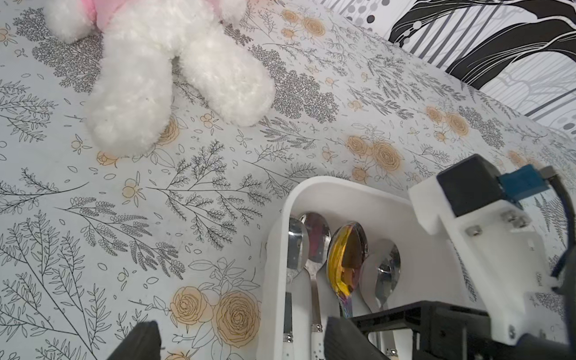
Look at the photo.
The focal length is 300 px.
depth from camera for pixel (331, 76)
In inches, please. 16.8 inches
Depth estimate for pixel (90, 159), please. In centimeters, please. 24.1 centimeters
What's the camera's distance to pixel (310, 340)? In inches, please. 10.4 inches
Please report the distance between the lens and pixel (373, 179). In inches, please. 14.9 inches
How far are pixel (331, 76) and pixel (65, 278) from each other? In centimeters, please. 37.8 centimeters
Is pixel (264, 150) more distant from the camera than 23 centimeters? Yes
